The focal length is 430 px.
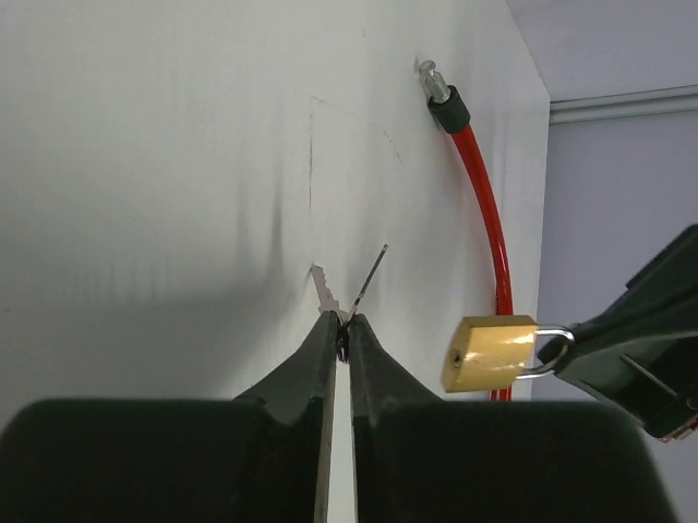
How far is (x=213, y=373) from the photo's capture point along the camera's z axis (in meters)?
0.128

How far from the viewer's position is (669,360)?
0.686 ft

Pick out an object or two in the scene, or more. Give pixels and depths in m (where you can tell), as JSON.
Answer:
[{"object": "red cable", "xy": [488, 208]}, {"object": "small silver key", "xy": [324, 290], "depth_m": 0.173}, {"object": "small brass padlock", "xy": [491, 353], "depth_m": 0.166}]

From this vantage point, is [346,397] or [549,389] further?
[549,389]

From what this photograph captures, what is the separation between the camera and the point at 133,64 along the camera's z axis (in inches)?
3.96

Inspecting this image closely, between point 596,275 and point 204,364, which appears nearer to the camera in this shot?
point 204,364

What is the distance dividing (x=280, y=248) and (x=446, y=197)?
168 millimetres

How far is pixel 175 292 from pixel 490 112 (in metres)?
0.330

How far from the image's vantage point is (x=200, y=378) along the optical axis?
0.406 feet

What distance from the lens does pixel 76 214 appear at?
0.092 meters

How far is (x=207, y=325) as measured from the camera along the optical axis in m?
0.125

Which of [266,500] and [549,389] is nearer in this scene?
[266,500]

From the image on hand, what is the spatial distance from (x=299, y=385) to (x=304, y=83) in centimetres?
11.5

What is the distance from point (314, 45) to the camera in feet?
0.516

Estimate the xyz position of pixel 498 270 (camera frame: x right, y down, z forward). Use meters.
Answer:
(0.134, 0.003, 0.385)

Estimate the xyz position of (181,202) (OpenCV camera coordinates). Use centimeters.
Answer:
(-4.6, -1.8, 11.5)

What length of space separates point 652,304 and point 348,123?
0.548ft

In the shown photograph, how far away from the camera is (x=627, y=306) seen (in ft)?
0.659
